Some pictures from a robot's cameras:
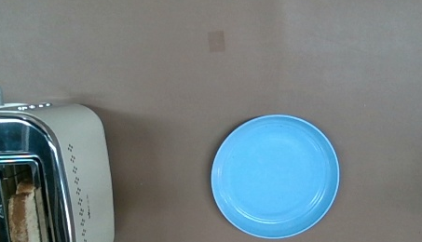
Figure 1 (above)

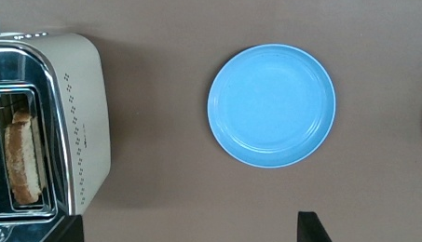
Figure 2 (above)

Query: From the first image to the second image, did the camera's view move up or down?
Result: Down.
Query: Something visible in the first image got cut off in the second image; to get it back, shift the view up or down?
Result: Up.
